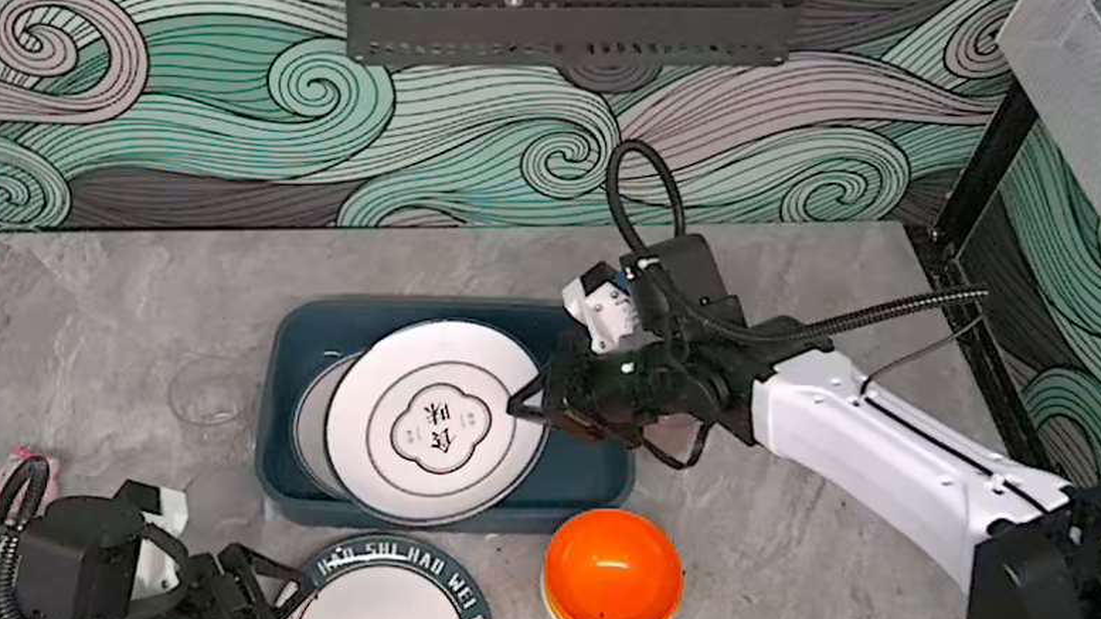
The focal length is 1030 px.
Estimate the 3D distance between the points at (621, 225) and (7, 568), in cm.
46.3
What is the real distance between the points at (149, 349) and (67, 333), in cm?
9.9
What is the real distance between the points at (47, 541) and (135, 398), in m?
0.543
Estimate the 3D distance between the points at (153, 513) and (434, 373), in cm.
30.2
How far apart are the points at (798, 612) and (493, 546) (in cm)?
28.2
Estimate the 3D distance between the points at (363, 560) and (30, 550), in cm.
42.2
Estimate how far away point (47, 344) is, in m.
1.138
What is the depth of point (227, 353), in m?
1.131
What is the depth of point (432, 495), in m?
0.853
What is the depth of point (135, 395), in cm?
109.9
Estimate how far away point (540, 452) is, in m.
0.837
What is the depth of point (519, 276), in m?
1.211
